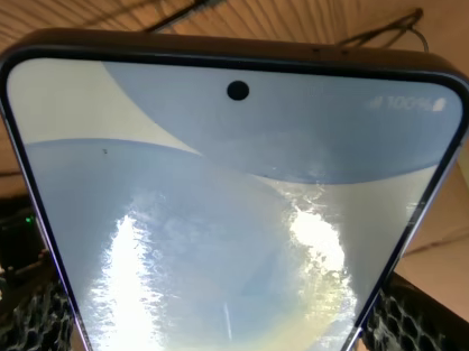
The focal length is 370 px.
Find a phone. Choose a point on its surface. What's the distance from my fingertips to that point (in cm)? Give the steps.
Where the fingertips would meet: pixel (223, 284), depth ≈ 9.5 cm
Phone: pixel (238, 160), depth ≈ 6.5 cm
Forward = object depth - fingertip depth = 6.5 - 9.5 = -3.0 cm
Right of the fingertips ≈ 0.3 cm
Down from the fingertips ≈ -3.3 cm
Straight-line distance = sqrt(forward^2 + right^2 + down^2) = sqrt((-3.0)^2 + 0.3^2 + (-3.3)^2) = 4.5 cm
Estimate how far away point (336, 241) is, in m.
0.075
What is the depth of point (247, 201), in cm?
6.9
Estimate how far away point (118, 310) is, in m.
0.088
